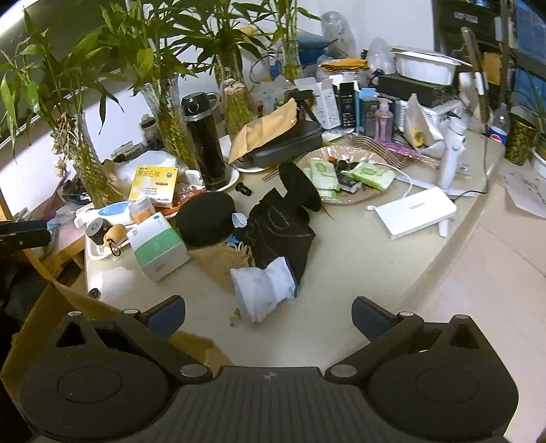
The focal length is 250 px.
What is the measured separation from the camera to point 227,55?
58.9 cm

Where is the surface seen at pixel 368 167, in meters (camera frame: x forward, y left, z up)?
(0.537, -0.221, 0.157)

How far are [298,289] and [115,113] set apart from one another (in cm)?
109.0

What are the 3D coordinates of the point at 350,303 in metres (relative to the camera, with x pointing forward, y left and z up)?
(0.359, -0.120, -0.100)

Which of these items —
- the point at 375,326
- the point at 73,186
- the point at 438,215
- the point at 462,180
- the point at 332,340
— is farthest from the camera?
the point at 73,186

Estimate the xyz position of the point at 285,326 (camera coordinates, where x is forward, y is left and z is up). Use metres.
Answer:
(0.350, -0.022, -0.128)

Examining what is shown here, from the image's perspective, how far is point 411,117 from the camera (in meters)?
0.568

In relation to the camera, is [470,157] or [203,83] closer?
[470,157]

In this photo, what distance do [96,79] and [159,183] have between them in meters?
0.341

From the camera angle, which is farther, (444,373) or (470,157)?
(470,157)

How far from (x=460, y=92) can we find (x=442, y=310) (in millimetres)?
840

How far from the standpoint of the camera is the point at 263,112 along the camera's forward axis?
820 millimetres

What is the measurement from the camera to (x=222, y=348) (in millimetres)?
339

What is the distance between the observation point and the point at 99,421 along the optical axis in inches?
1.21

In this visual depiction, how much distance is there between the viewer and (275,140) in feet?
1.955

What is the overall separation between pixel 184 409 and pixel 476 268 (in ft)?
3.850

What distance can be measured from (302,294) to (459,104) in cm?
92.4

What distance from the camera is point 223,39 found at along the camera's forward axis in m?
0.544

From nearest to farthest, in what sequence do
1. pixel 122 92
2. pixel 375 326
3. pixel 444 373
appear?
1. pixel 444 373
2. pixel 375 326
3. pixel 122 92

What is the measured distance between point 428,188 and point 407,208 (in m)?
0.112

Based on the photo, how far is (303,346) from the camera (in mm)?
325

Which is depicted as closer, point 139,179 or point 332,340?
point 332,340

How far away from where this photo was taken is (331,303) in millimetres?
364
